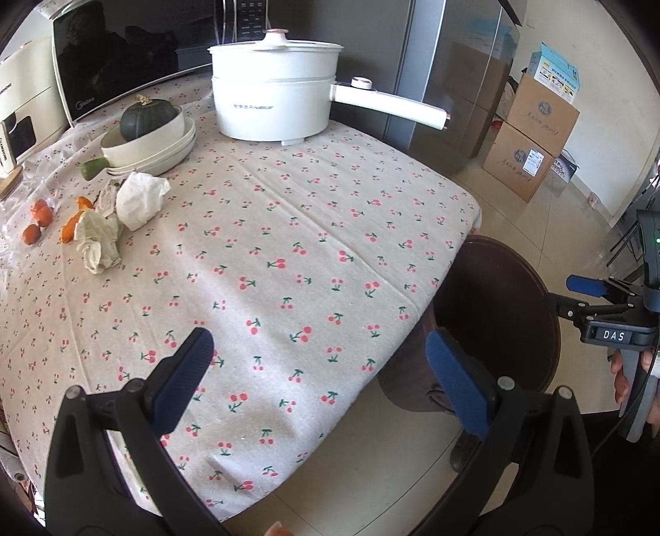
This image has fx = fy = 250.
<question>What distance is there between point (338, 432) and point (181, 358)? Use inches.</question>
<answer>17.5 inches</answer>
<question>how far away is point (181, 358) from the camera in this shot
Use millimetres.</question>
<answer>78 millimetres</answer>
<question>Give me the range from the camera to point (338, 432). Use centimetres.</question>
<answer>40.1 centimetres</answer>
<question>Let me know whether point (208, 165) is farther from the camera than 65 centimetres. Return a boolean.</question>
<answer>false</answer>
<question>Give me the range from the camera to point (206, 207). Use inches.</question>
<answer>11.2 inches</answer>
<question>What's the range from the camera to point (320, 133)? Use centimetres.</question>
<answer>43.5 centimetres</answer>
